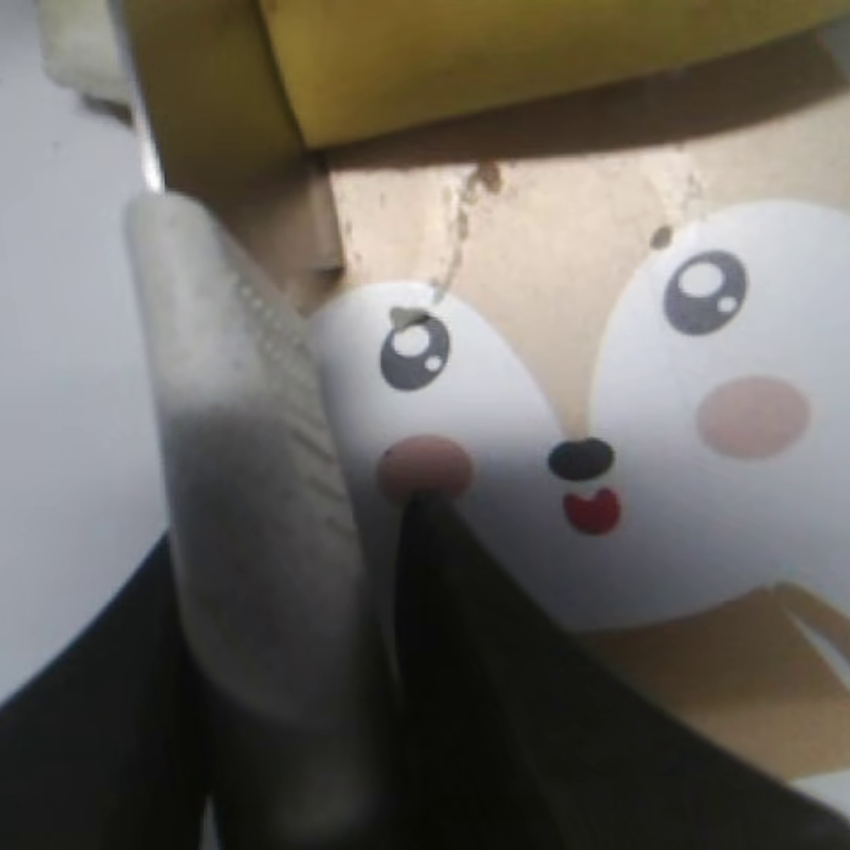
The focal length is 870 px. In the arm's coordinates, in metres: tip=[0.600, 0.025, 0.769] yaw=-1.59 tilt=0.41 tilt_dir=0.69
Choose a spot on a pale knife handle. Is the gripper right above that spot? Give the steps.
Pale knife handle: at (262, 530)
Spot straight below the gripper: (319, 573)
Gap right in the image ≈ 0.005 m (measured parallel to the ground, though from here the point appears left of the landing spot)
Gap up in the image ≈ 0.017 m
Image right, in the arm's axes = (cos(yaw), sin(yaw)) = (cos(-1.59), sin(-1.59)) = (-0.019, -1.000)
Image up, in the arm's axes = (-sin(yaw), cos(yaw)) = (1.000, -0.019)
Move = gap right × image right + gap up × image up = 0.005 × (-0.019, -1.000) + 0.017 × (1.000, -0.019) = (0.017, -0.005) m
New position = tip + move = (0.600, 0.025) + (0.017, -0.005) = (0.617, 0.020) m
Distance to move = √(0.017² + (-0.005)²) = 0.018 m
Lined up (within 0.02 m)? 0.018 < 0.02, so yes
